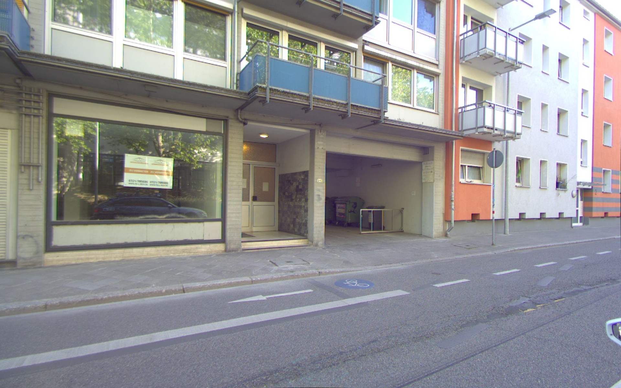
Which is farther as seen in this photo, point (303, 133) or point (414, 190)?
point (414, 190)

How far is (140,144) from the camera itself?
42.1 feet

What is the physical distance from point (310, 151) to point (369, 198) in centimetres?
665

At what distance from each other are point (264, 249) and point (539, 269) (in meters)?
6.57

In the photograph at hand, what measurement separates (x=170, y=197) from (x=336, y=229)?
1071 cm

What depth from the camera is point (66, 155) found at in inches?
419

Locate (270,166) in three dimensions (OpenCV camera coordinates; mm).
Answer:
(-1546, -1052, 11675)

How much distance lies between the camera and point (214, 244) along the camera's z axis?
805 cm

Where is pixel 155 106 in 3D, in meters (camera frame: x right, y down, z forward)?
(-3.67, -2.02, 7.44)

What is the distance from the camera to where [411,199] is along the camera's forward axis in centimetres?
1313

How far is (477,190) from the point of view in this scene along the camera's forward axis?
13.2 meters

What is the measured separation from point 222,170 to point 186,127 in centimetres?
131

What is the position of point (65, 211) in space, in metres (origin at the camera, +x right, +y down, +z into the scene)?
(-8.30, 0.48, 10.66)

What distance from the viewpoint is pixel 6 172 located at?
611 cm

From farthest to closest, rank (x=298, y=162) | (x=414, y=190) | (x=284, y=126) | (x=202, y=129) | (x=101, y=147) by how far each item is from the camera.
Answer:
(x=101, y=147), (x=414, y=190), (x=298, y=162), (x=284, y=126), (x=202, y=129)

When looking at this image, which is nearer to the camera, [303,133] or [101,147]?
[303,133]

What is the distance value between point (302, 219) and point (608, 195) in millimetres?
21684

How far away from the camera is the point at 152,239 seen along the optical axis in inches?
289

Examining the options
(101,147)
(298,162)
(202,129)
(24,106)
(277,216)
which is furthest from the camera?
(101,147)

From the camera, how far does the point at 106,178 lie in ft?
61.1

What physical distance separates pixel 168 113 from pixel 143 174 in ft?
4.87

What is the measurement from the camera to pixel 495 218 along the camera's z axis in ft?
46.7

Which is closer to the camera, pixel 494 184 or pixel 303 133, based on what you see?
pixel 303 133
